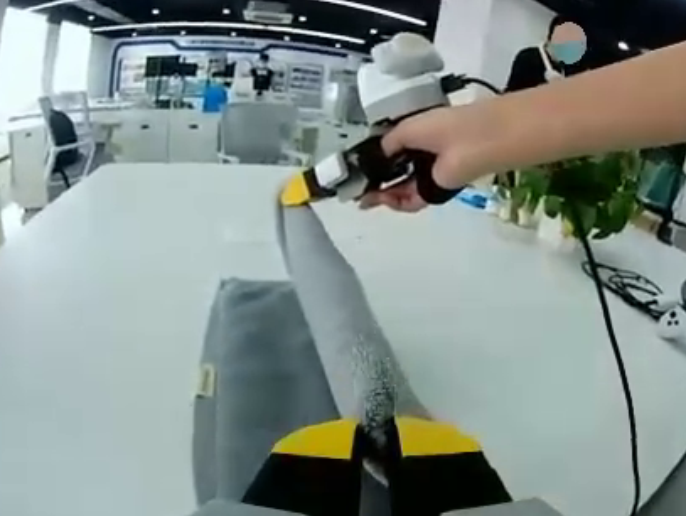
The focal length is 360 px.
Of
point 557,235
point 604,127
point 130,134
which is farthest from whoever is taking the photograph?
point 130,134

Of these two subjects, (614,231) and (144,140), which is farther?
(144,140)

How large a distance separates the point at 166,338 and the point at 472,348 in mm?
343

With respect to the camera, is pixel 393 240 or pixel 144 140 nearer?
pixel 393 240

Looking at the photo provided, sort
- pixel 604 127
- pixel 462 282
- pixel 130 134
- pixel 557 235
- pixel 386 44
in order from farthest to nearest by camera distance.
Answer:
pixel 130 134 > pixel 557 235 > pixel 462 282 > pixel 386 44 > pixel 604 127

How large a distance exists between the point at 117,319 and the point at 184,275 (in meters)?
0.124

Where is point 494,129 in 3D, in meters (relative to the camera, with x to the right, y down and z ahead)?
(0.099, -0.087, 0.212)

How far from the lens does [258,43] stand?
550.6 centimetres

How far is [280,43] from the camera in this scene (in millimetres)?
5528

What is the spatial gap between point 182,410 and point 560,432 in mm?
346

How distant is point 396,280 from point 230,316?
0.251 meters

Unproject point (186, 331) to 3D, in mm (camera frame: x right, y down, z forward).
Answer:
(-170, 77, 352)

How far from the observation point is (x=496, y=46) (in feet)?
9.311

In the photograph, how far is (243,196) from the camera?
2.598 ft

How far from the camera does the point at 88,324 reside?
0.321 metres

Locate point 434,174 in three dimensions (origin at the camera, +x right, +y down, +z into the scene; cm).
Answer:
(7.0, -6.5, 26.6)

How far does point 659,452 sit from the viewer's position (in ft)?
0.727

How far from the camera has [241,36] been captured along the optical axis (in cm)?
541.4

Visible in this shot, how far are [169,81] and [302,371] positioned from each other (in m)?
6.162

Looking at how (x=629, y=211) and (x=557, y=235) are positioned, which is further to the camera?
(x=557, y=235)

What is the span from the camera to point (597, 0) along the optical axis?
7.302 ft

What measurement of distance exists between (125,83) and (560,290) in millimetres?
7605

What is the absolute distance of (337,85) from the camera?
3587 mm
